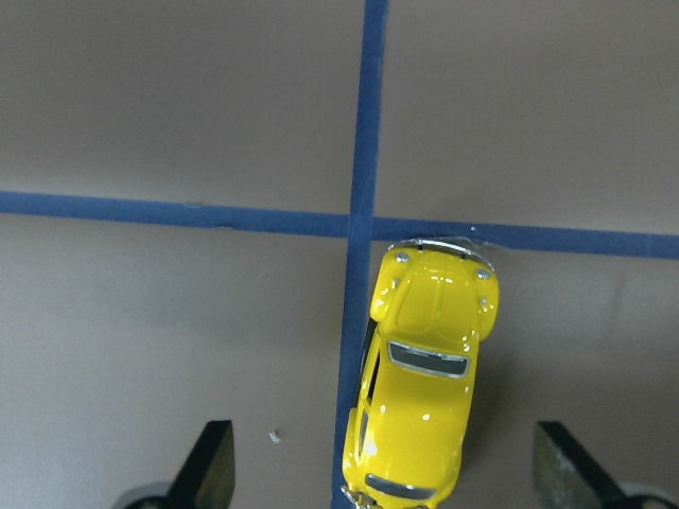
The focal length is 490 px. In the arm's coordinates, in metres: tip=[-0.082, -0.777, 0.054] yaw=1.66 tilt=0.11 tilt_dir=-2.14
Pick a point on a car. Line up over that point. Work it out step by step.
Car: pixel (435, 302)
Where the gripper would land: (381, 417)
Gap right in the image ≈ 0.021 m
Gap up in the image ≈ 0.039 m
Image right, in the arm's axes = (cos(yaw), sin(yaw)) = (cos(1.66), sin(1.66)) = (-0.089, 0.996)
Image up, in the arm's axes = (-sin(yaw), cos(yaw)) = (-0.996, -0.089)
Move = gap right * image right + gap up * image up = 0.021 * (-0.089, 0.996) + 0.039 * (-0.996, -0.089) = (-0.041, 0.017) m
New position = tip + move = (-0.082, -0.777) + (-0.041, 0.017) = (-0.123, -0.760) m
Length of the move = sqrt((-0.041)^2 + 0.017^2) = 0.044 m
Lined up to begin with (within 0.02 m)? 0.044 >= 0.02, so no
